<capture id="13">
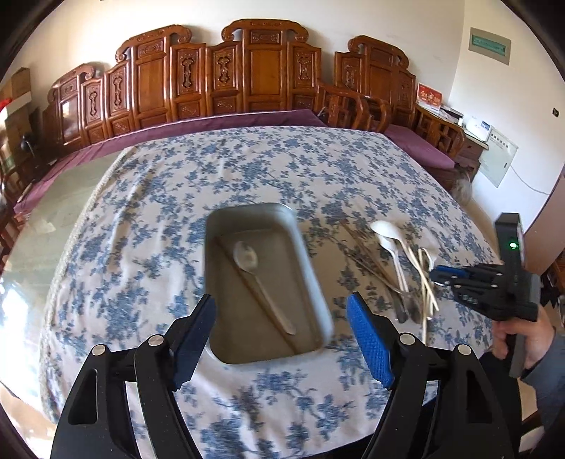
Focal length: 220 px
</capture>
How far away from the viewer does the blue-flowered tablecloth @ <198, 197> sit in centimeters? 39.4 centimeters
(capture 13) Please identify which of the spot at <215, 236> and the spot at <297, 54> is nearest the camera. the spot at <215, 236>
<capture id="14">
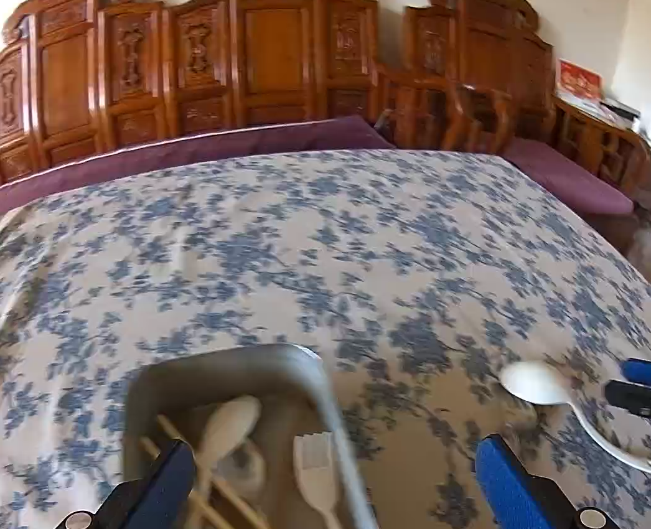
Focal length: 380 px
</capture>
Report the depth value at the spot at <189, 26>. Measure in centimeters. 101.8 centimeters
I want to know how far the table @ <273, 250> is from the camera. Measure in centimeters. 40.9 centimeters
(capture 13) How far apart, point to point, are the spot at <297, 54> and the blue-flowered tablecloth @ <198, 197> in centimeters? 122.3 centimeters
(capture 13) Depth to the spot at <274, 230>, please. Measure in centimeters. 34.2 centimeters
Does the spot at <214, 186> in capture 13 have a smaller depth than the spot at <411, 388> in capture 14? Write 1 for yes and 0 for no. 0
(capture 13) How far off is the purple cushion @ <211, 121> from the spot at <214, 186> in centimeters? 83.2 centimeters
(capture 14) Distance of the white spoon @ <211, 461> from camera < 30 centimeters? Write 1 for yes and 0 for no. 1
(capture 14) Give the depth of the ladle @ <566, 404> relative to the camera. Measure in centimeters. 25.7 centimeters
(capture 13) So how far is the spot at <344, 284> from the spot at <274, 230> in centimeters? 13.5 centimeters
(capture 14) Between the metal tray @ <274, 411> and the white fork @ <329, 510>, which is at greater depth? the metal tray
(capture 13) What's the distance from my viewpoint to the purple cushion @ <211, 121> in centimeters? 100.6 centimeters
